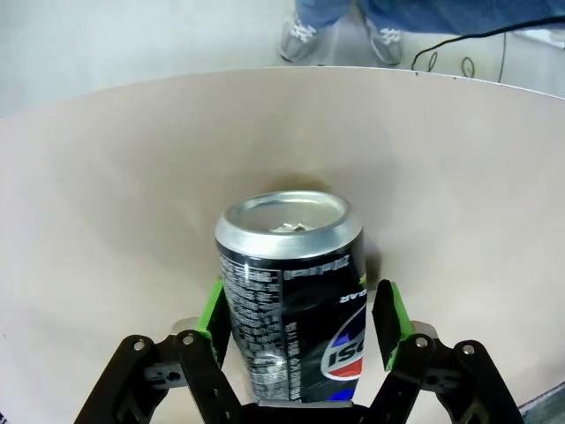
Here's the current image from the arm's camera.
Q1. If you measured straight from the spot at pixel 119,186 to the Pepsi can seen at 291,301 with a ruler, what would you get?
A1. 8.9 cm

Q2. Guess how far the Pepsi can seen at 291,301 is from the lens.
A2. 9.6 cm

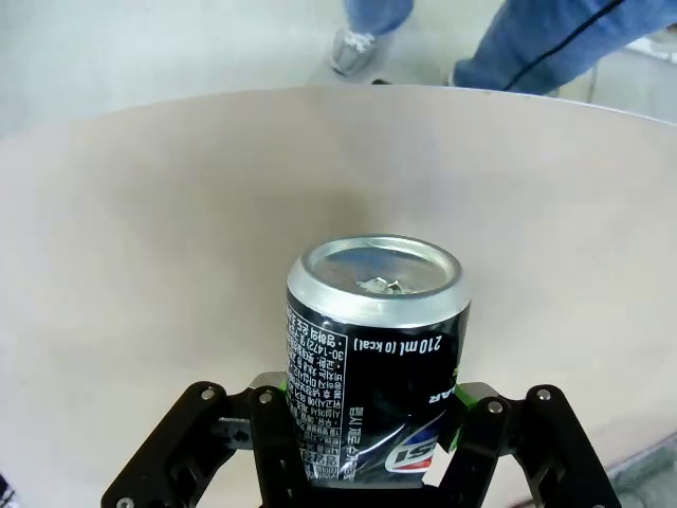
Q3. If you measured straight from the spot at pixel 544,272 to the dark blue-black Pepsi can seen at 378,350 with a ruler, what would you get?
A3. 12.5 cm

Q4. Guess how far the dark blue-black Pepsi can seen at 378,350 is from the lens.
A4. 8.9 cm

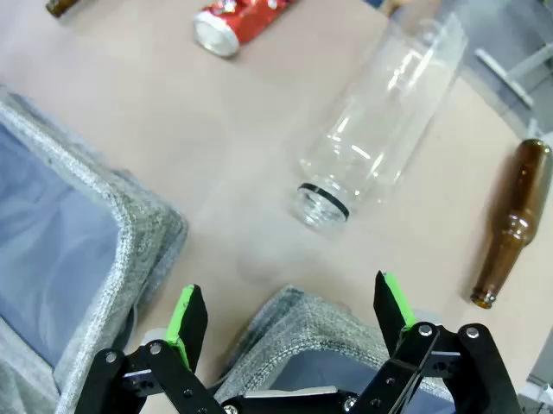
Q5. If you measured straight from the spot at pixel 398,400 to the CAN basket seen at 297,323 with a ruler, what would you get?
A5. 10.4 cm

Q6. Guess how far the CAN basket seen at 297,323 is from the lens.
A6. 17.1 cm

